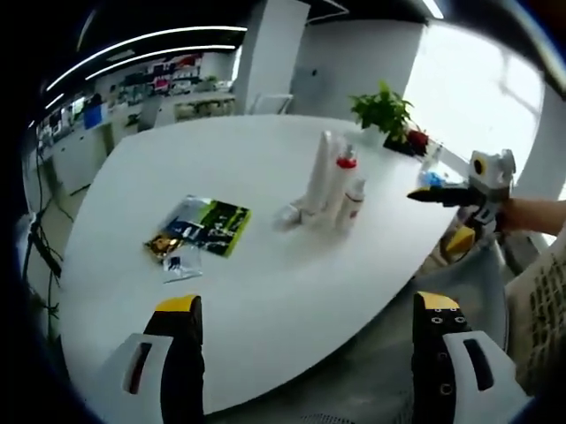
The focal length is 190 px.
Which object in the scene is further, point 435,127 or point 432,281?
point 435,127

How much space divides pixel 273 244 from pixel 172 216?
20.8cm

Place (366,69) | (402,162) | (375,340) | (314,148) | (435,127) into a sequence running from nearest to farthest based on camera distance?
(375,340) → (314,148) → (402,162) → (435,127) → (366,69)

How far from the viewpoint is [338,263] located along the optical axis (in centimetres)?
30.2

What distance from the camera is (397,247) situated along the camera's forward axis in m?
0.357

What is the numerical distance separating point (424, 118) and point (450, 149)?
48.7 centimetres

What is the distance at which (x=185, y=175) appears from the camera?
41.2 cm

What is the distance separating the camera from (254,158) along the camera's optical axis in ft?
1.760

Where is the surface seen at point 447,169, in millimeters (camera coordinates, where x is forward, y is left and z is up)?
(1203, -1234, 413)

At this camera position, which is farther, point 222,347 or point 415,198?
point 415,198

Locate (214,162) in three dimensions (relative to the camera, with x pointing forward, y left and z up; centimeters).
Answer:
(47.9, 25.0, 15.7)

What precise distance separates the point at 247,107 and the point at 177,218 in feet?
8.564

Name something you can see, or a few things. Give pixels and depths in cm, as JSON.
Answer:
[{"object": "tall white tube", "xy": [318, 172], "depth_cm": 27.8}, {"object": "red collar", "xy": [346, 162], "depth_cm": 30.8}, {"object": "potted plant", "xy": [382, 110], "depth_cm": 82.4}, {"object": "white table", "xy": [265, 283], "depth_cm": 25.1}, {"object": "small pale jar", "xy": [290, 214], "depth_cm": 35.4}, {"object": "red label", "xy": [353, 202], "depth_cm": 30.6}]

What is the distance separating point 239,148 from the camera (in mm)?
579

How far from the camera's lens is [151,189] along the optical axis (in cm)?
34.6

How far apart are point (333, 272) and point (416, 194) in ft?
0.643

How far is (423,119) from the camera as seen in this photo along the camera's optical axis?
1.705 meters

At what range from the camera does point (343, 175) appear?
0.318 metres
